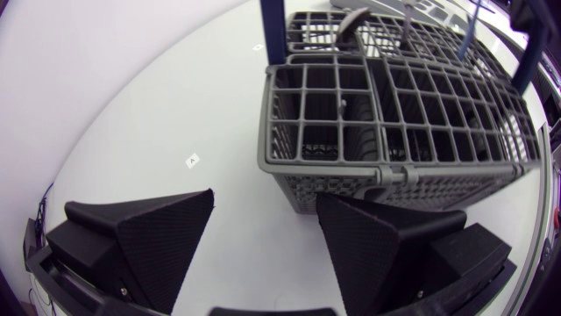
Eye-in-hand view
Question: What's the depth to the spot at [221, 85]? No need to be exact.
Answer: about 0.30 m

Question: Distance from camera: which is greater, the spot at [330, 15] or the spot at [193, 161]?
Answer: the spot at [193, 161]

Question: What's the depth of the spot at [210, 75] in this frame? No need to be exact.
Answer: about 0.32 m

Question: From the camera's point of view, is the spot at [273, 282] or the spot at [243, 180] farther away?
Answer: the spot at [243, 180]

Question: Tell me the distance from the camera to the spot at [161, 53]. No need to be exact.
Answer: about 0.45 m

